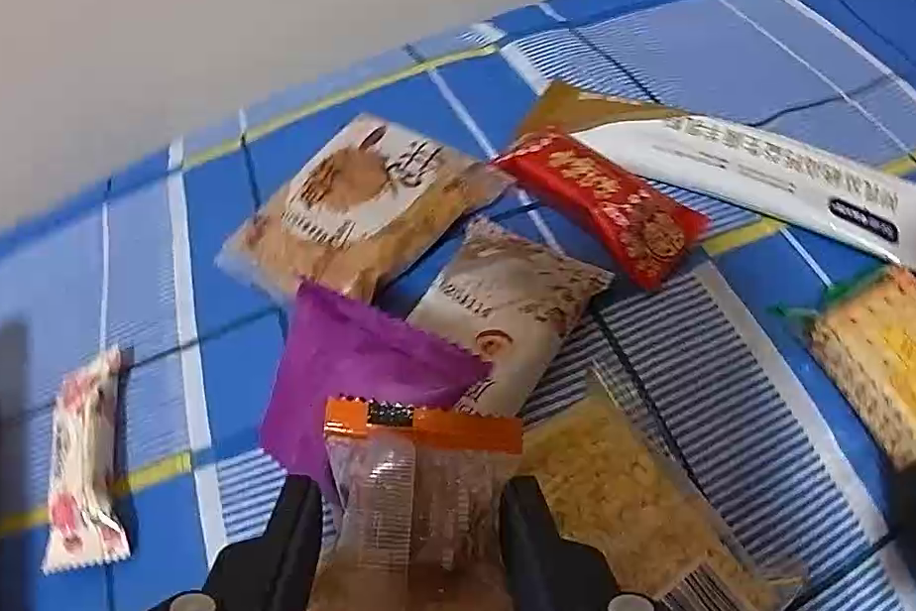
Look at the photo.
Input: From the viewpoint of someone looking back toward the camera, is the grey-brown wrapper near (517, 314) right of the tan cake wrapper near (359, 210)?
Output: No
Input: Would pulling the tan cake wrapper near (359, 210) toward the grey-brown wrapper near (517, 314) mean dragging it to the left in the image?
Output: No
